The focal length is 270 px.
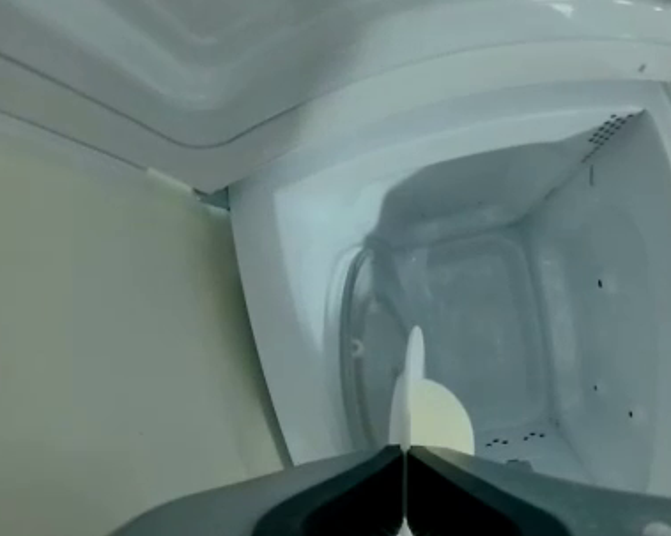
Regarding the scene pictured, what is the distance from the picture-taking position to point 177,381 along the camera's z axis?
10.6 cm

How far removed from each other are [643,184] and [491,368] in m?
0.295

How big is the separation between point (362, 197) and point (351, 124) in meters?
0.078

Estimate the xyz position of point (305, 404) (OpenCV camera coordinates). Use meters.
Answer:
(-0.017, 0.064, 0.120)

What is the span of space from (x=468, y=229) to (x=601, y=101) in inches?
9.62

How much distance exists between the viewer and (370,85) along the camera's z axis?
8.4 cm

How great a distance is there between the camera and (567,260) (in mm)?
197

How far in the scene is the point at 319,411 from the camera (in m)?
0.119

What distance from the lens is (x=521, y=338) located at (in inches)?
11.24

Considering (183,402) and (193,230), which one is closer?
(183,402)

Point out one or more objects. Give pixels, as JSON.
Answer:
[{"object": "plate", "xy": [415, 372]}]

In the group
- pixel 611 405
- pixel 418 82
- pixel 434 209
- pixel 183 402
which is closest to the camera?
pixel 418 82

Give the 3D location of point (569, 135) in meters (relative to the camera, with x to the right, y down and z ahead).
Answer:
(0.106, -0.071, 0.094)

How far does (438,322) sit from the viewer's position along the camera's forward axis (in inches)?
13.08

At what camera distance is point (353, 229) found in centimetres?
19.7

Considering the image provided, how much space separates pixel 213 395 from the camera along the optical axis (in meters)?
0.118

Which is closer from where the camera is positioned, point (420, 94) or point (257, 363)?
point (420, 94)

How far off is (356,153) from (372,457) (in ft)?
0.408
